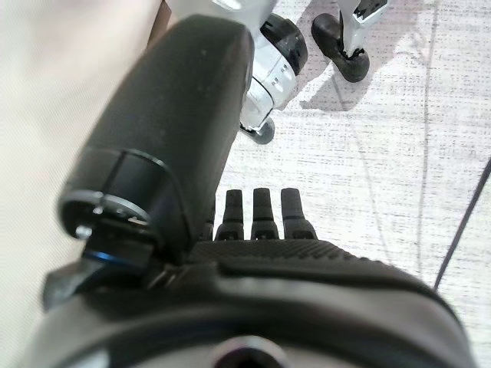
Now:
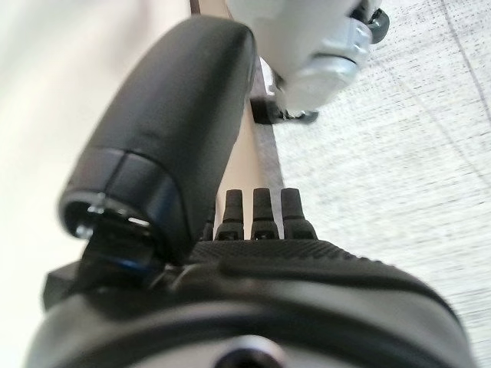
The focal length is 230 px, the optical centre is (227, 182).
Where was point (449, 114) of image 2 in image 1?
[376, 186]
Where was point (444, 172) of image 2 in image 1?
[350, 234]
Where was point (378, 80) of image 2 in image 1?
[331, 130]
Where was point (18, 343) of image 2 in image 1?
out of view
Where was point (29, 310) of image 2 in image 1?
out of view
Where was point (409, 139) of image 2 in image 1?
[334, 193]
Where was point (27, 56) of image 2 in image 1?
out of view
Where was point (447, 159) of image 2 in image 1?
[357, 224]
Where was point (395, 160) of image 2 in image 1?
[315, 207]
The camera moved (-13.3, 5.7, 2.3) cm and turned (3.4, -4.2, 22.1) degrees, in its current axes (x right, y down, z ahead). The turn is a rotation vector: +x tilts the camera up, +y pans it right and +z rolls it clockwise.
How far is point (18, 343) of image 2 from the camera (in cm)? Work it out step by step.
Same point in image 1: out of view, so can't triangulate
Estimated depth ≈ 19.6 cm
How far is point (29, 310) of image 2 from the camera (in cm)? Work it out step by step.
Same point in image 1: out of view, so can't triangulate
Estimated depth ≈ 19.8 cm
